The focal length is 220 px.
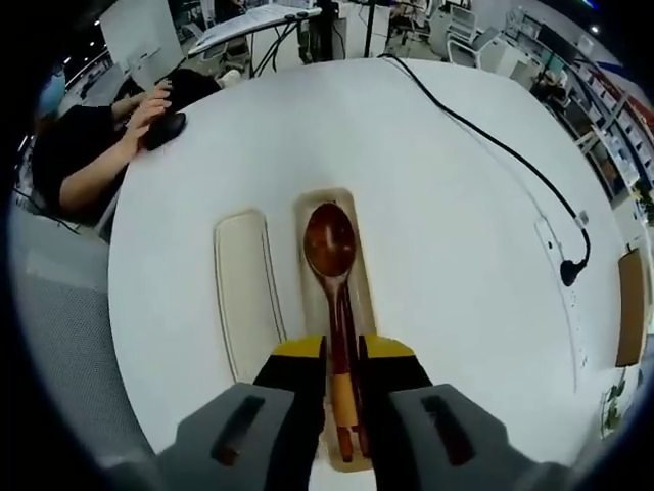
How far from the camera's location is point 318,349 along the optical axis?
94 millimetres

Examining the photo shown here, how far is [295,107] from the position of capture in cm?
26.4

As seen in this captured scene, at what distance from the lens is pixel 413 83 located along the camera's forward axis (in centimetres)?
30.6

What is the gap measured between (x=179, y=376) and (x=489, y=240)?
0.34m

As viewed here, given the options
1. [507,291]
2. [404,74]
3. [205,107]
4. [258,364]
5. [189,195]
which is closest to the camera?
[258,364]

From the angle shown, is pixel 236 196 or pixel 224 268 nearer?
pixel 224 268

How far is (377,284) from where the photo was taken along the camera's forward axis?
173 mm

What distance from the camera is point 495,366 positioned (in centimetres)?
13.9

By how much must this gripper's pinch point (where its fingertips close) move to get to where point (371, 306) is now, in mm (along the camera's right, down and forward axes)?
(14, -2, 36)

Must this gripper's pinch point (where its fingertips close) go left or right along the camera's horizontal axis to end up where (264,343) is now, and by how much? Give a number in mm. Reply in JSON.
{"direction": "left", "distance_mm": 71}

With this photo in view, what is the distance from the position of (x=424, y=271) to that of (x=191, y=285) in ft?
0.71

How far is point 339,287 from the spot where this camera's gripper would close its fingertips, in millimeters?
37

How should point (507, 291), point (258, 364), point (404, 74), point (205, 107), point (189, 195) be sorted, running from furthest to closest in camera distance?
point (404, 74)
point (205, 107)
point (189, 195)
point (507, 291)
point (258, 364)

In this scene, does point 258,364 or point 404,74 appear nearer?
point 258,364

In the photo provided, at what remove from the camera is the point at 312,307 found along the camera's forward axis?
16.2 centimetres

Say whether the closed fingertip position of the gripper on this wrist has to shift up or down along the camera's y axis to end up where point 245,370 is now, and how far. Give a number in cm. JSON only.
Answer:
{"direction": "down", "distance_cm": 5.4}

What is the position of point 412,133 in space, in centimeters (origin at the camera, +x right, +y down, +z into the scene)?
(9.4, -13.5, 24.4)

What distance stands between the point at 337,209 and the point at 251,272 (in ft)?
0.30

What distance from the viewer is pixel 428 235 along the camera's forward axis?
18.9 cm

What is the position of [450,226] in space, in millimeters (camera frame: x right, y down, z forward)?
(110, -12, 194)

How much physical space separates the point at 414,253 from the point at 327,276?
0.08 metres

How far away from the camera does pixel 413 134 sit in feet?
0.80

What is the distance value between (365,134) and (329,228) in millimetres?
149

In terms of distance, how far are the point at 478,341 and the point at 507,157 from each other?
0.896ft

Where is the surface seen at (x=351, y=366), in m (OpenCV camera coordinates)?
(0.008, 0.089, 0.131)

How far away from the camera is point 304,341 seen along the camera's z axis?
10.1 cm

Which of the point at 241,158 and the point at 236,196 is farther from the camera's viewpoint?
the point at 241,158
